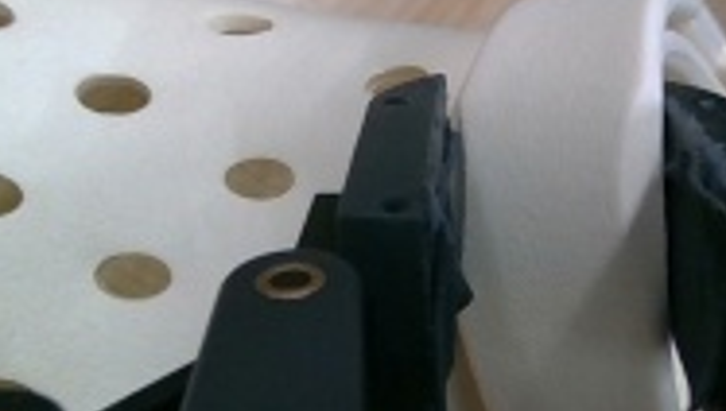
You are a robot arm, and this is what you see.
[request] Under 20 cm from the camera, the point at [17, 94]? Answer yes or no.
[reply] Yes.
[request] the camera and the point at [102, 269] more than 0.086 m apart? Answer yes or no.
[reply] Yes.
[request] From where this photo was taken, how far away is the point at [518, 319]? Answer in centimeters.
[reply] About 9.5 cm from the camera.
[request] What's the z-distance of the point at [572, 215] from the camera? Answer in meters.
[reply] The depth is 0.091 m.
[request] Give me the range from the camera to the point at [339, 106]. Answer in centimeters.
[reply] Estimated at 15.7 cm.
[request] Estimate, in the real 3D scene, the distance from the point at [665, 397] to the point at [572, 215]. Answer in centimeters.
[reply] That's roughly 2.2 cm.
